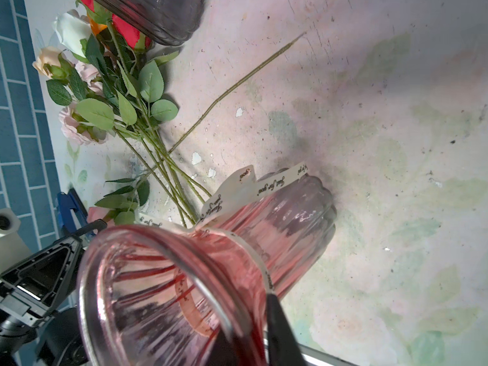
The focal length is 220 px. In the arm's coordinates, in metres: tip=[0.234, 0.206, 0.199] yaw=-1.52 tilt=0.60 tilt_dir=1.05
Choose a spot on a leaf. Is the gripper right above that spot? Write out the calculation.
Leaf: at (96, 111)
Spot straight below the gripper: (326, 206)
Gap right in the image ≈ -0.340 m
Gap up in the image ≈ 0.116 m
Image right, in the arm's axes = (cos(yaw), sin(yaw)) = (cos(-1.52), sin(-1.52)) = (0.051, -0.999)
Image up, in the arm's axes = (-sin(yaw), cos(yaw)) = (0.999, 0.051)
Move = gap right × image right + gap up × image up = -0.340 × (0.051, -0.999) + 0.116 × (0.999, 0.051) = (0.099, 0.346) m
Goal = tip + move = (0.234, 0.206) + (0.099, 0.346) = (0.333, 0.552) m
Distance to move = √(0.099² + 0.346²) = 0.360 m
Lined up (within 0.02 m)? 0.360 ≥ 0.02, so no
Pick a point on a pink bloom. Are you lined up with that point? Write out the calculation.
Pink bloom: at (83, 139)
Spot straight below the gripper: (326, 206)
Gap right in the image ≈ -0.424 m
Gap up in the image ≈ 0.079 m
Image right, in the arm's axes = (cos(yaw), sin(yaw)) = (cos(-1.52), sin(-1.52)) = (0.051, -0.999)
Image up, in the arm's axes = (-sin(yaw), cos(yaw)) = (0.999, 0.051)
Move = gap right × image right + gap up × image up = -0.424 × (0.051, -0.999) + 0.079 × (0.999, 0.051) = (0.057, 0.428) m
Goal = tip + move = (0.234, 0.206) + (0.057, 0.428) = (0.291, 0.634) m
Distance to move = √(0.057² + 0.428²) = 0.432 m
Lined up (within 0.02 m)? 0.432 ≥ 0.02, so no
